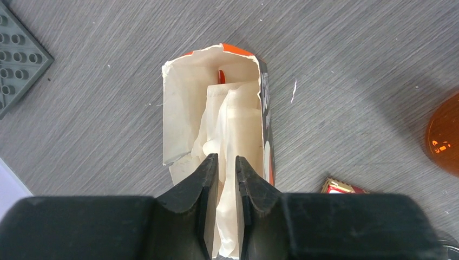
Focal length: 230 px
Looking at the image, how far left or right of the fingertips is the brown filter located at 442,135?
Right 20.4cm.
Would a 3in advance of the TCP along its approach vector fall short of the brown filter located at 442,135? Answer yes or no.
No.
